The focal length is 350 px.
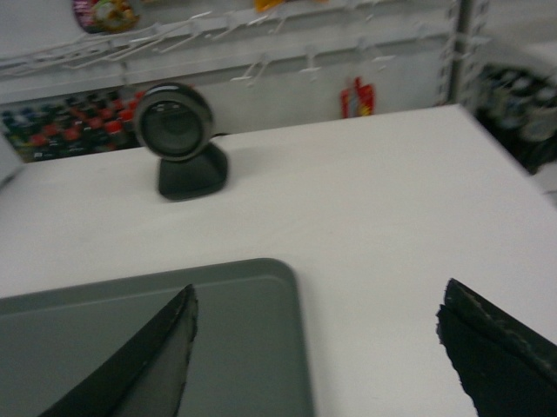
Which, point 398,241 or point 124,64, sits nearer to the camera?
point 398,241

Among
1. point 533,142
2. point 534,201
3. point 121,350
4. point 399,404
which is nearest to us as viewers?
point 121,350

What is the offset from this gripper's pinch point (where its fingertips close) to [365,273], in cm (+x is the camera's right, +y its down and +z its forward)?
(6.6, 3.2, 22.6)

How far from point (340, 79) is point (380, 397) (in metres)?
0.971

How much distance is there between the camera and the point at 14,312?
1.120ft

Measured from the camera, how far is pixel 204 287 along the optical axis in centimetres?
33.5

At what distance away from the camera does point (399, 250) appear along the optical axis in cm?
34.3

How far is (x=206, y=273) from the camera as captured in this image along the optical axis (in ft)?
1.100

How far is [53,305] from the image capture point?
0.341 meters

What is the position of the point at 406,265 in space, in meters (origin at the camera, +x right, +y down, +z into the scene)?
(0.113, 0.048, 0.327)

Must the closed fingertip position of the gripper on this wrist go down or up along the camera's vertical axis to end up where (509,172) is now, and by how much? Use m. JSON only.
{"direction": "up", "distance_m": 0.073}

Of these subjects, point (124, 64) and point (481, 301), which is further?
point (124, 64)

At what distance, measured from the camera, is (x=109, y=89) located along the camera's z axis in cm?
106.5

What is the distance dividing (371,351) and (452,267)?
0.380 ft

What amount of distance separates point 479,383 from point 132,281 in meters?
0.320

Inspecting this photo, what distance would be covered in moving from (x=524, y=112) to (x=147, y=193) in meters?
0.887

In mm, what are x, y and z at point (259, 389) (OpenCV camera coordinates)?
(-19, 128, 253)

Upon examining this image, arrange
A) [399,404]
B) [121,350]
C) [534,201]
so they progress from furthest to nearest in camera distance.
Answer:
[534,201] > [399,404] > [121,350]

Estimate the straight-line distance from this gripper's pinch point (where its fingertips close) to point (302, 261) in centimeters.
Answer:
25.1

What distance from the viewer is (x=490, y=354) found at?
0.257 ft

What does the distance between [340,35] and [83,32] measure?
70.5cm

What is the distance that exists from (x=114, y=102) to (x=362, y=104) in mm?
739

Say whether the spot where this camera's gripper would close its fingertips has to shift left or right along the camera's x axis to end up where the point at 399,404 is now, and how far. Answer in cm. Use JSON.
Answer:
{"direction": "right", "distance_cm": 6.8}

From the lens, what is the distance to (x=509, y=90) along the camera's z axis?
2.921 ft

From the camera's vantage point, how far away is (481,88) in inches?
40.53

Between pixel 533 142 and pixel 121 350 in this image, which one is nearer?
pixel 121 350

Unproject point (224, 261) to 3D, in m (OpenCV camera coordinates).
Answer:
(-0.064, 0.050, 0.366)
